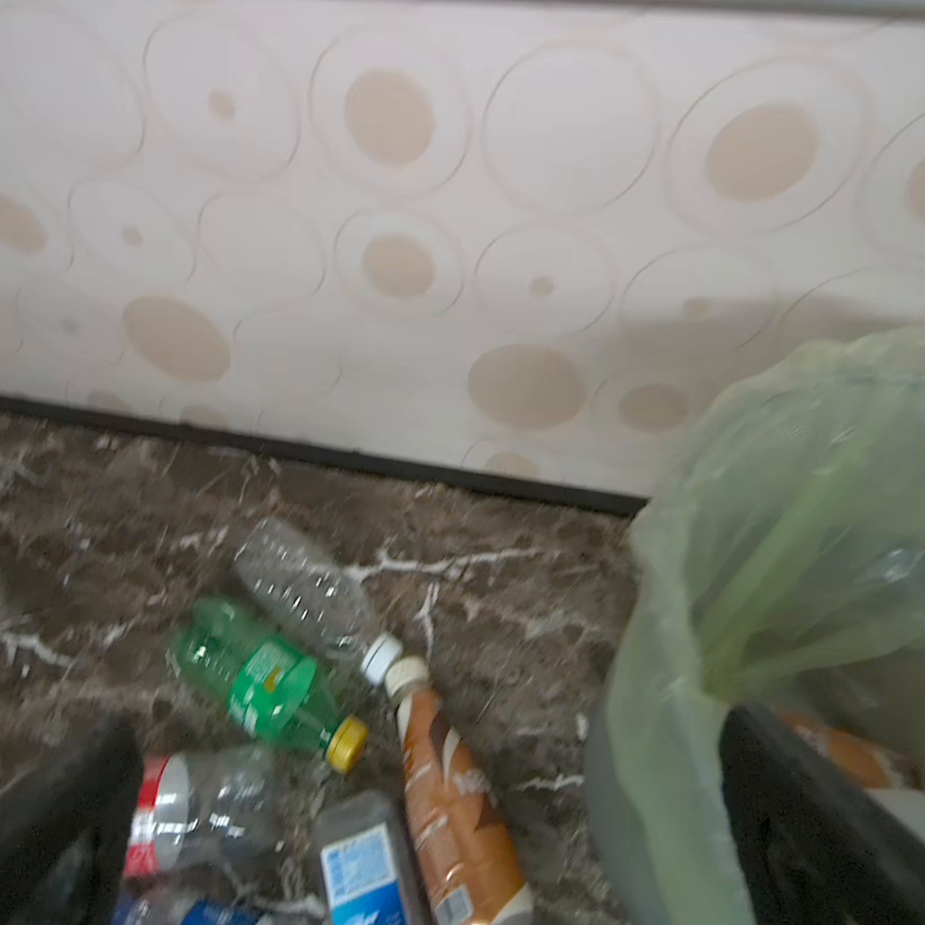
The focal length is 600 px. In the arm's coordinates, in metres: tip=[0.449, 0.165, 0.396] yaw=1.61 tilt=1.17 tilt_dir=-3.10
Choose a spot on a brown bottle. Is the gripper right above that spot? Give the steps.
Brown bottle: at (475, 882)
Spot straight below the gripper: (433, 886)
Gap right in the picture ≈ 0.024 m
Gap up in the picture ≈ 0.001 m
Picture right, in the arm's axes = (cos(yaw), sin(yaw)) = (cos(1.61), sin(1.61)) = (-0.039, 0.999)
Picture up, in the arm's axes = (-sin(yaw), cos(yaw)) = (-0.999, -0.039)
Move = gap right × picture right + gap up × picture up = 0.024 × (-0.039, 0.999) + 0.001 × (-0.999, -0.039) = (-0.002, 0.024) m
New position = tip + move = (0.449, 0.165) + (-0.002, 0.024) = (0.447, 0.189) m
Distance to move = √((-0.002)² + 0.024²) = 0.024 m
Lined up (within 0.02 m)? 0.024 ≥ 0.02, so no
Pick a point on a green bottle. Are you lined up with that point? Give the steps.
Green bottle: at (230, 655)
Spot straight below the gripper: (433, 886)
Gap right in the picture ≈ -0.144 m
Gap up in the picture ≈ 0.127 m
Picture right, in the arm's axes = (cos(yaw), sin(yaw)) = (cos(1.61), sin(1.61)) = (-0.039, 0.999)
Picture up, in the arm's axes = (-sin(yaw), cos(yaw)) = (-0.999, -0.039)
Move = gap right × picture right + gap up × picture up = -0.144 × (-0.039, 0.999) + 0.127 × (-0.999, -0.039) = (-0.121, -0.149) m
New position = tip + move = (0.449, 0.165) + (-0.121, -0.149) = (0.328, 0.016) m
Distance to move = √((-0.121)² + (-0.149)²) = 0.192 m
Lined up (within 0.02 m)? 0.192 ≥ 0.02, so no
